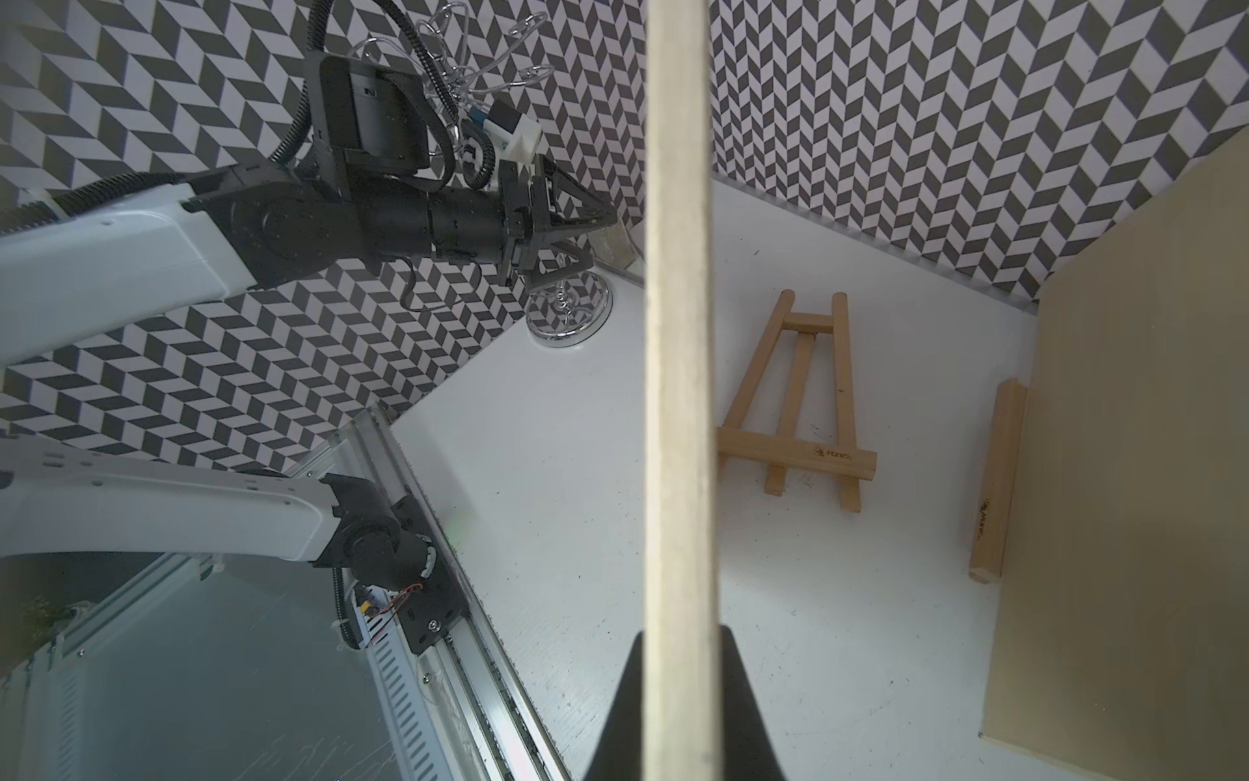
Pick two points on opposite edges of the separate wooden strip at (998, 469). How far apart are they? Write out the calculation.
Actual size ≈ 20.8 cm
Edges: (983, 581), (1012, 378)
Apparent size = √((1012 − 983)² + (581 − 378)²) = 205 px
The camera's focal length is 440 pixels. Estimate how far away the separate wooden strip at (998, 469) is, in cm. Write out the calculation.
Distance = focal length × actual size / apparent size = 440 × 20.8 / 205 = 44.6 cm
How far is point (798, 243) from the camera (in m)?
0.691
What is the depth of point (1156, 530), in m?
0.265
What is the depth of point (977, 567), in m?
0.398
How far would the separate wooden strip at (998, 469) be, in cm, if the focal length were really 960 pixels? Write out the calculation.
Distance = focal length × actual size / apparent size = 960 × 20.8 / 205 = 97.4 cm
